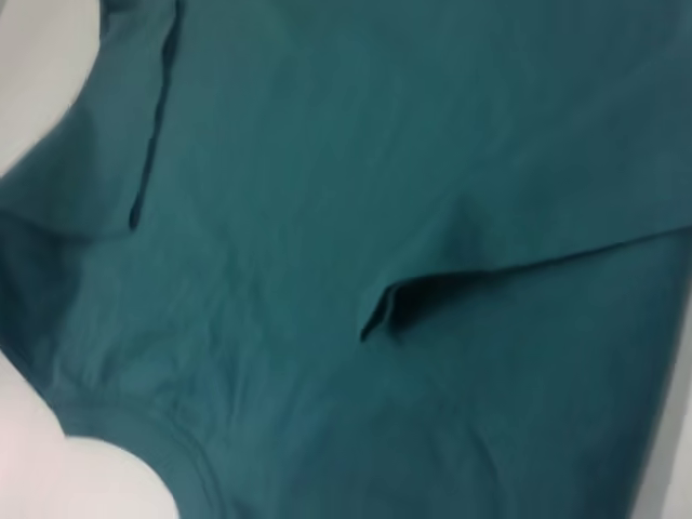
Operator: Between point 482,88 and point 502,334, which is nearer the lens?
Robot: Point 502,334
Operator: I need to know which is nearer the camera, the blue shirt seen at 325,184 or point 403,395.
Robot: Point 403,395
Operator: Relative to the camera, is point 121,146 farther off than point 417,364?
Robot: Yes
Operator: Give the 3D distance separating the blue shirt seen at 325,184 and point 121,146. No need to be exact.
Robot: 208 millimetres
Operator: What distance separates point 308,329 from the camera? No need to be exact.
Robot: 309 millimetres
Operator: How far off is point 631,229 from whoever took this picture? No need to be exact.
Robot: 230 millimetres
